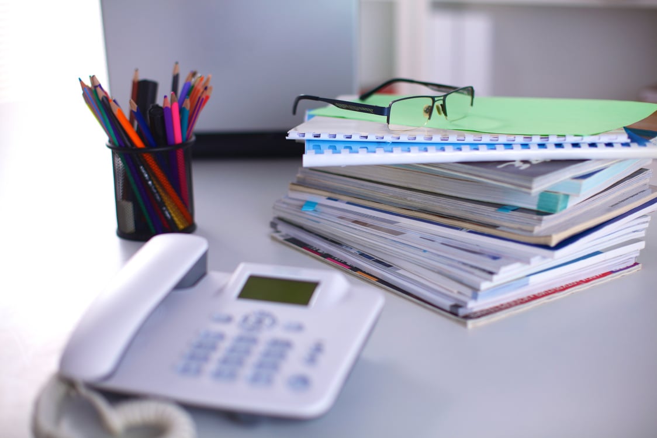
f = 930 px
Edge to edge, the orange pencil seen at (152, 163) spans 0.7 cm.
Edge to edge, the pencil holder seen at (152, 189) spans 8.0 cm.
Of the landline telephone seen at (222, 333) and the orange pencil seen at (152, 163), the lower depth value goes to the landline telephone.
